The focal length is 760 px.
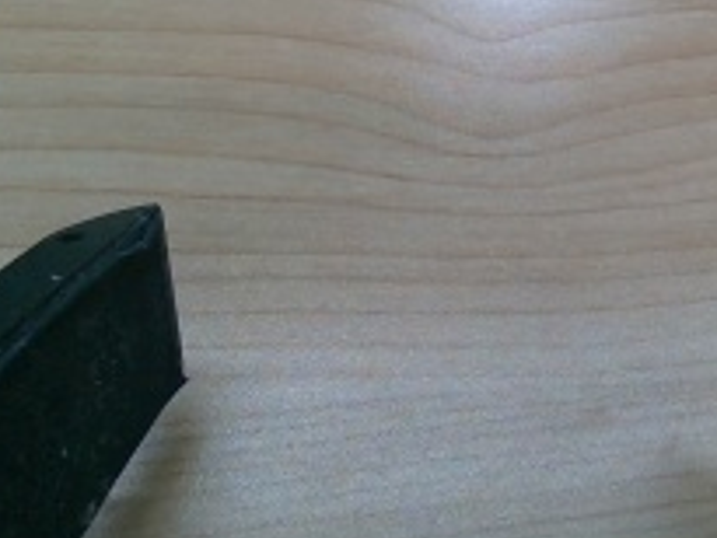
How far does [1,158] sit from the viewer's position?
5.07 inches

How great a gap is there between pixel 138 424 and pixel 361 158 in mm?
64

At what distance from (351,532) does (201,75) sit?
0.083 meters

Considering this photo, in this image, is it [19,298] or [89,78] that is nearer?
[19,298]

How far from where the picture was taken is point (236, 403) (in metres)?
0.111

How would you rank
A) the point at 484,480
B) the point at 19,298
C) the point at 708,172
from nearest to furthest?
the point at 19,298, the point at 484,480, the point at 708,172

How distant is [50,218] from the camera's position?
0.124 metres

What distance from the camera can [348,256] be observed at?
0.403 ft

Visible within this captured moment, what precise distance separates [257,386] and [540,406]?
0.135 ft

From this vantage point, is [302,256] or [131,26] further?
[131,26]

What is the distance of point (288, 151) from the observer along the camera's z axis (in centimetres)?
13.2

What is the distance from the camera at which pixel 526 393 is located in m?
0.113

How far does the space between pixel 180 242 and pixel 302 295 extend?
21mm

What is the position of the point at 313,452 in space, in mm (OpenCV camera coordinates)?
(-6, 25, 108)

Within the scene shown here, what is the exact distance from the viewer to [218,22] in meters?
0.146

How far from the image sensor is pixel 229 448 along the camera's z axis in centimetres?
10.8

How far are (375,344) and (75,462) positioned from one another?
2.02 inches

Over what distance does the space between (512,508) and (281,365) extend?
0.126ft

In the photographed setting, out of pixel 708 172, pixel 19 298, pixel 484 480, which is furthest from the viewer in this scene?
pixel 708 172

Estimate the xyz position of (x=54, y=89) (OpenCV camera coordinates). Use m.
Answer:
(-0.051, -0.031, 0.136)

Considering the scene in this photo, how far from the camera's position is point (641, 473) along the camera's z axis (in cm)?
10.7

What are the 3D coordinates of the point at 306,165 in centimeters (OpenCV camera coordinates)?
(-0.8, -1.8, 13.1)

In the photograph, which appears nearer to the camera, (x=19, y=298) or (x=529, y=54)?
(x=19, y=298)
